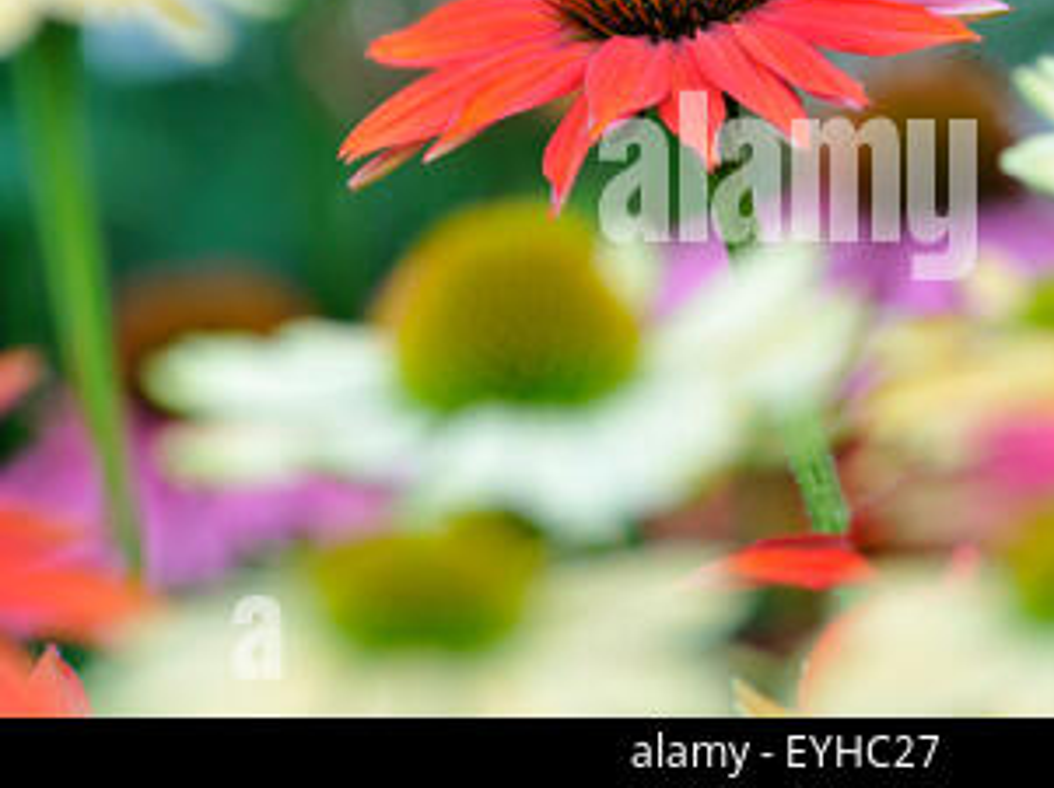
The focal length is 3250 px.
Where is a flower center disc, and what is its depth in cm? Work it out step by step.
Location: (509, 313)
Edges: (386, 299), (639, 330)
Apparent size = sqrt((639 - 386)^2 + (330 - 299)^2) = 255 px
Physical size ≈ 3.3 cm
Distance = focal length * physical size / apparent size = 3250 * 3.3 / 255 = 42.1 cm
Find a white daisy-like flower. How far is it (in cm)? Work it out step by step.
Location: (519, 379)
Edges: (162, 401), (849, 344)
Apparent size = sqrt((849 - 162)^2 + (401 - 344)^2) = 689 px
Physical size ≈ 8.7 cm
Distance = focal length * physical size / apparent size = 3250 * 8.7 / 689 = 41.0 cm
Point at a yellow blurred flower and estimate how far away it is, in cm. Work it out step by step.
Location: (432, 632)
Edges: (89, 674), (733, 618)
Apparent size = sqrt((733 - 89)^2 + (674 - 618)^2) = 646 px
Physical size ≈ 7.3 cm
Distance = focal length * physical size / apparent size = 3250 * 7.3 / 646 = 36.7 cm
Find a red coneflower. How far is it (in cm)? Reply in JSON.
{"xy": [677, 22], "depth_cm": 50.9}
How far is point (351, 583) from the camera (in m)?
0.37
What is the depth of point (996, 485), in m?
0.37
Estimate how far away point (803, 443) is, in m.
0.44
